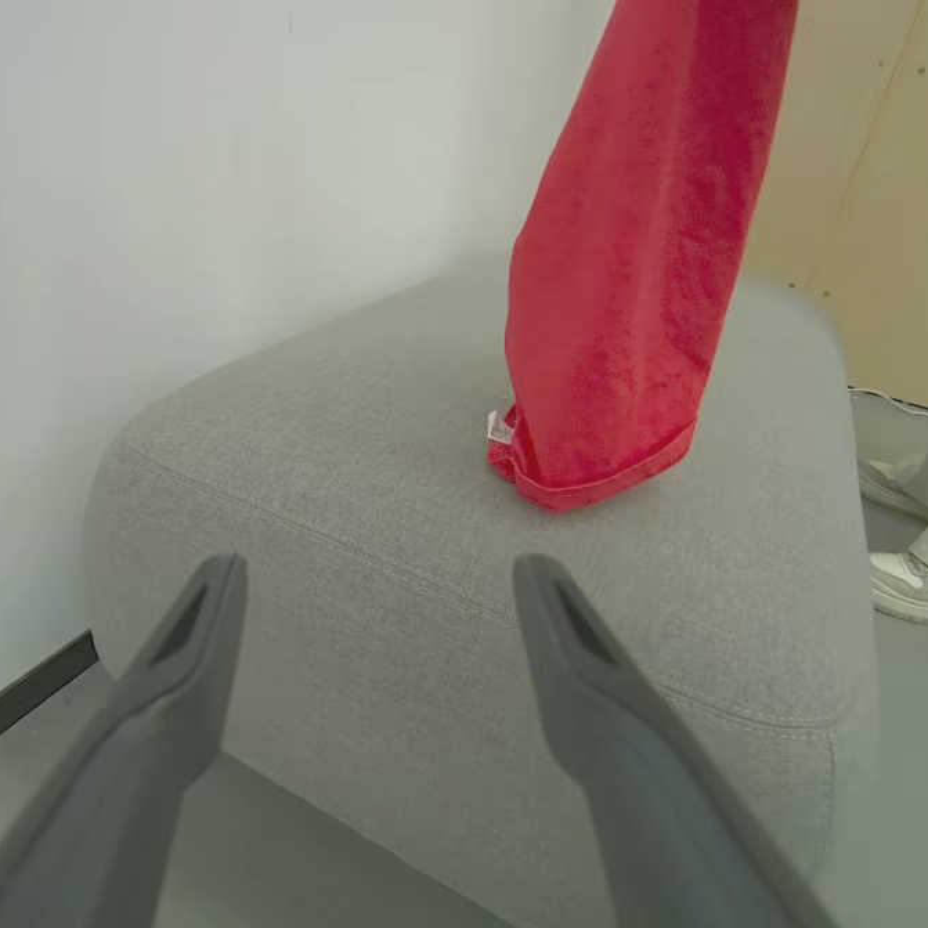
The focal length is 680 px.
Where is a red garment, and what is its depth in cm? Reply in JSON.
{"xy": [631, 277], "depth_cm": 33.5}
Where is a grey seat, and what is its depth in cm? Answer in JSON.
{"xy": [365, 455], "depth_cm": 44.4}
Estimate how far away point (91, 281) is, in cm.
53.5
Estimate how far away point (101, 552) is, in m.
0.491
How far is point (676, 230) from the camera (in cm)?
33.2
